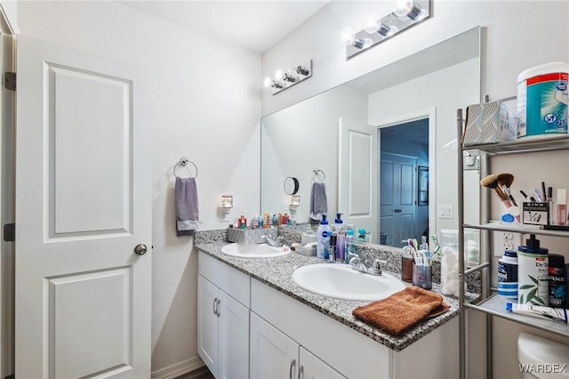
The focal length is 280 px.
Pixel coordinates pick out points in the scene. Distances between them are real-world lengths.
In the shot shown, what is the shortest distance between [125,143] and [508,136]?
1.77 m

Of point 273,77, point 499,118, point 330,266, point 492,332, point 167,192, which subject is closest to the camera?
point 499,118

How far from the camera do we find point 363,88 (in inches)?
62.0

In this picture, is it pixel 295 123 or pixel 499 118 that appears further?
pixel 295 123

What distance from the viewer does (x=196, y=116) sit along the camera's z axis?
6.66ft

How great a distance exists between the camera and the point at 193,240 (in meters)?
2.01

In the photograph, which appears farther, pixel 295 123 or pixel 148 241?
pixel 295 123

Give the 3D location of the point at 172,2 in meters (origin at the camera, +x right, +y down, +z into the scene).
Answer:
(-0.69, -1.16, 1.75)

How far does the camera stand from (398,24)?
1.36 meters

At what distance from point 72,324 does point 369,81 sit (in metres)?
2.03

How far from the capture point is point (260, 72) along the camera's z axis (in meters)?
2.38

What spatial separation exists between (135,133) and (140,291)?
928 millimetres

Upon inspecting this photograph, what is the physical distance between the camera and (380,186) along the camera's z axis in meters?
1.52

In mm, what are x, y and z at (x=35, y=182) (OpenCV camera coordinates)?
(-1214, -32, 1373)

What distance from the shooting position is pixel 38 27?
1513mm

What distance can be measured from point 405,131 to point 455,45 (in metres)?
0.40

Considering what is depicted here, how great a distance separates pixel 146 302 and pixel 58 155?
3.10 ft

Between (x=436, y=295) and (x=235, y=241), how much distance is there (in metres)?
1.41

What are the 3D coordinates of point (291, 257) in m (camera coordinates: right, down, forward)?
(0.04, 0.41, 1.69)

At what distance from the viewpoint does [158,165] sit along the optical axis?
187 centimetres

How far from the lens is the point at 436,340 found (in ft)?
3.07

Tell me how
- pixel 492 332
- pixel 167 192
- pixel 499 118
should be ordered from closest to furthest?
pixel 499 118 → pixel 492 332 → pixel 167 192

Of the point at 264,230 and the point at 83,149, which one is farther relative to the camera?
the point at 264,230
